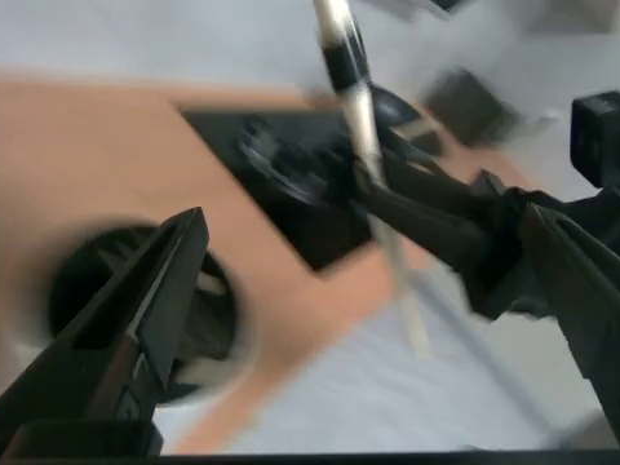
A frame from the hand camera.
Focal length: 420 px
**I need to know if pixel (x=262, y=93) is closer than 500mm to the camera.**
nope

**I need to know if pixel (x=481, y=424) is closer than 800mm to the camera.**
nope

**I need to know if pixel (x=503, y=58) is closer than 4300mm to the camera.**
yep

**I need to know if pixel (x=194, y=78) is closer than 580mm to the camera.**
nope

**I need to know if pixel (x=283, y=308) is closer than 1000mm to the camera.**
yep

**I need to know if pixel (x=606, y=60) is closer than 1000mm to the camera.**
nope

